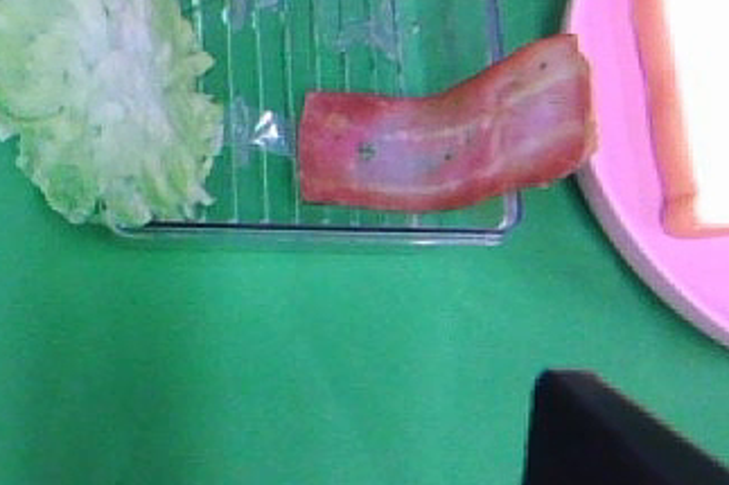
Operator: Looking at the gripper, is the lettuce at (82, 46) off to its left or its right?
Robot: left
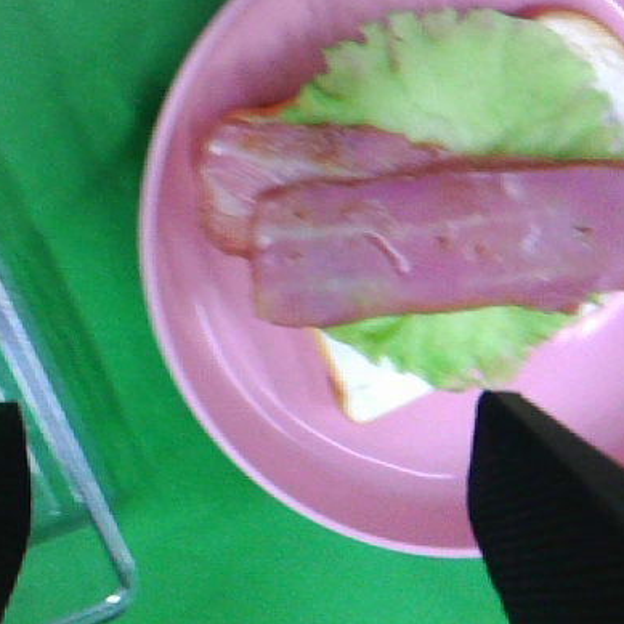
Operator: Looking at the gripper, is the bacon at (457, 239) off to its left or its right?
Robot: right
